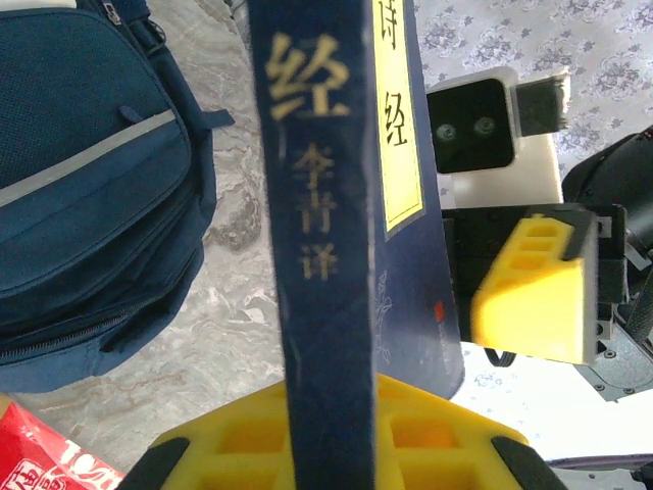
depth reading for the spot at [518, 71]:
583 mm
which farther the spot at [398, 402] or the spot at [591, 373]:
The spot at [591, 373]
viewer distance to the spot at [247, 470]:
57 mm
